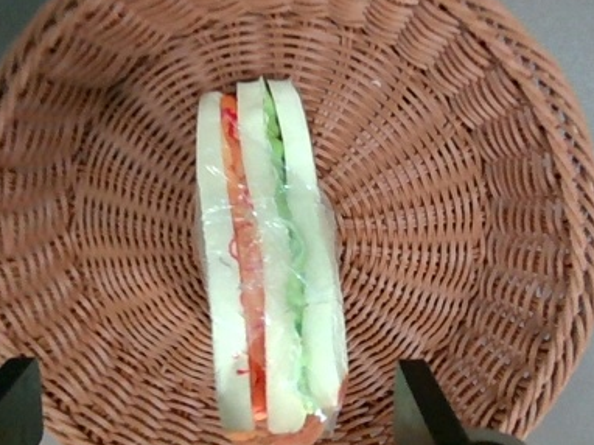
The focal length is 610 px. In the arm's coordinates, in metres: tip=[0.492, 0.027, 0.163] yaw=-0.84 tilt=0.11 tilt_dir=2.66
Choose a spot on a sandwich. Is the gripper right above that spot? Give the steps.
Sandwich: pixel (268, 224)
Going straight down, the gripper lands at: (252, 277)
Offset right in the image: about 0.005 m
Offset up in the image: about 0.017 m
Image right, in the arm's axes = (cos(yaw), sin(yaw)) = (cos(-0.84), sin(-0.84)) = (0.667, -0.745)
Image up, in the arm's axes = (-sin(yaw), cos(yaw)) = (0.745, 0.667)
Move = offset right * image right + offset up * image up = 0.005 * (0.667, -0.745) + 0.017 * (0.745, 0.667) = (0.016, 0.008) m
Goal = tip + move = (0.492, 0.027) + (0.016, 0.008) = (0.508, 0.035) m
Length of the move = sqrt(0.016^2 + 0.008^2) = 0.018 m
Lined up (within 0.02 m)? 0.018 < 0.02, so yes
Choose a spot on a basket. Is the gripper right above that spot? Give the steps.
Basket: pixel (461, 182)
Going straight down, the gripper lands at: (252, 277)
Offset right in the image: about 0.093 m
Offset up in the image: about 0.020 m
Image right, in the arm's axes = (cos(yaw), sin(yaw)) = (cos(-0.84), sin(-0.84)) = (0.667, -0.745)
Image up, in the arm's axes = (-sin(yaw), cos(yaw)) = (0.745, 0.667)
Move = offset right * image right + offset up * image up = 0.093 * (0.667, -0.745) + 0.020 * (0.745, 0.667) = (0.077, -0.056) m
Goal = tip + move = (0.492, 0.027) + (0.077, -0.056) = (0.569, -0.029) m
Length of the move = sqrt(0.077^2 + (-0.056)^2) = 0.095 m
Lined up (within 0.02 m)? 0.095 >= 0.02, so no
